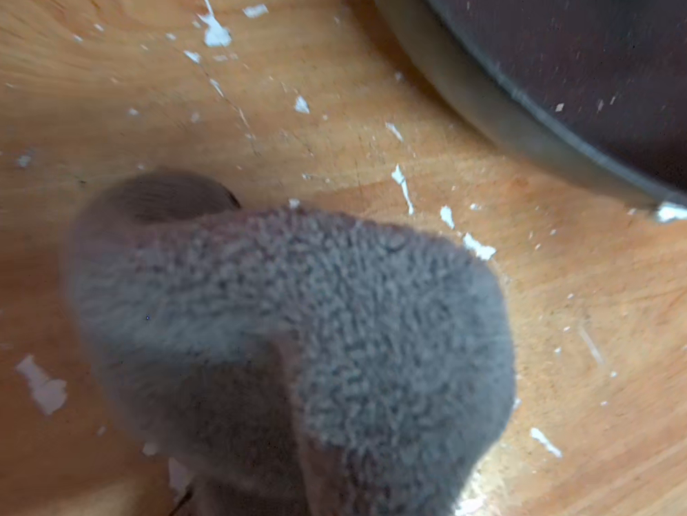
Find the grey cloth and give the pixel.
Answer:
(291, 329)

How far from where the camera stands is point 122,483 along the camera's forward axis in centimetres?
16.1

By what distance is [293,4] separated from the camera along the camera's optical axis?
8.24 inches

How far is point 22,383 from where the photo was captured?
0.521ft

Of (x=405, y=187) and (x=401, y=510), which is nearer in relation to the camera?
(x=401, y=510)

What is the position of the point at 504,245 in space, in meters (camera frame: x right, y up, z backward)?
(0.078, 0.006, -0.219)

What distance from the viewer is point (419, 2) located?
13.0 cm

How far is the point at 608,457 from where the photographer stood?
0.214m

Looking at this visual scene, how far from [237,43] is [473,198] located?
123mm

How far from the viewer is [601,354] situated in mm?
223

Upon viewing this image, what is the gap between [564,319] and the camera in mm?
221

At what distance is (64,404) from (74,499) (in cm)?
2.8

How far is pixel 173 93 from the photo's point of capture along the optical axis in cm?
18.8

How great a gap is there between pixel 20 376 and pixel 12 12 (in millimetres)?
123

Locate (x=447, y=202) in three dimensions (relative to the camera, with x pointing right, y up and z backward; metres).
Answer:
(0.049, 0.024, -0.214)

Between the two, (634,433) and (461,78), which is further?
(634,433)

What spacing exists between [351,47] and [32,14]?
0.406 feet

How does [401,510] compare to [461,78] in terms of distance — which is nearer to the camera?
[401,510]
